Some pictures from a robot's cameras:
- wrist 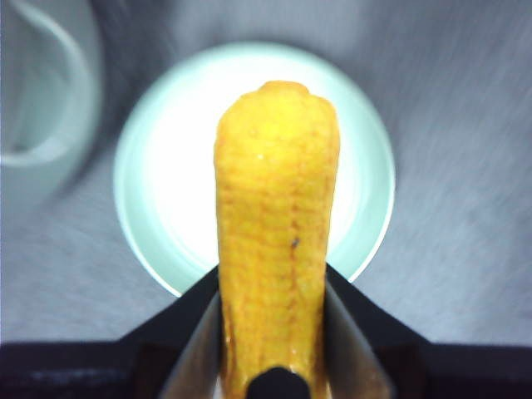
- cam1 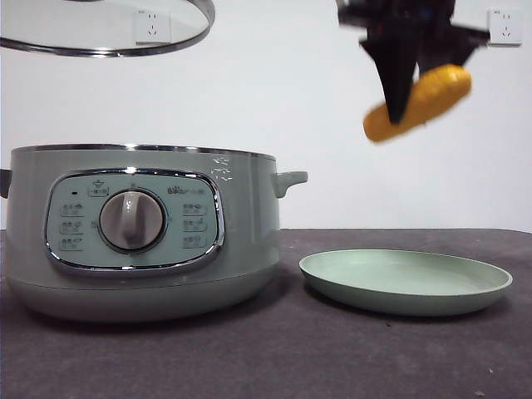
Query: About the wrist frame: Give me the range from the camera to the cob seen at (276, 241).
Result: 0.092 m
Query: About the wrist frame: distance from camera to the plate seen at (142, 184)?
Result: 0.280 m
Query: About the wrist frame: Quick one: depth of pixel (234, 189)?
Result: 0.092 m
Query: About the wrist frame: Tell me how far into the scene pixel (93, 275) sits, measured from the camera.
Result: 0.307 m
